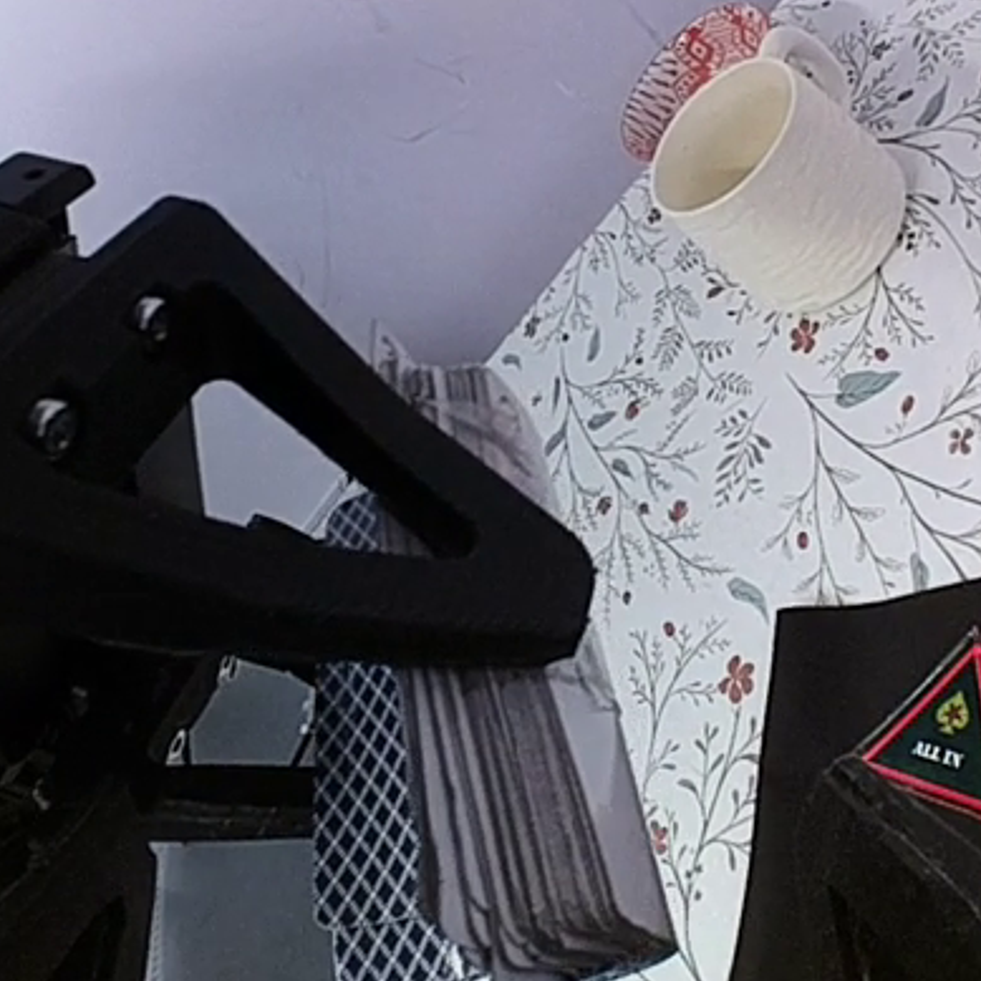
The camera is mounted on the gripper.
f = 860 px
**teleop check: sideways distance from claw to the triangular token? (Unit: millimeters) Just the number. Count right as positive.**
158

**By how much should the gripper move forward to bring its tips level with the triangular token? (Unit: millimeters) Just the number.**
103

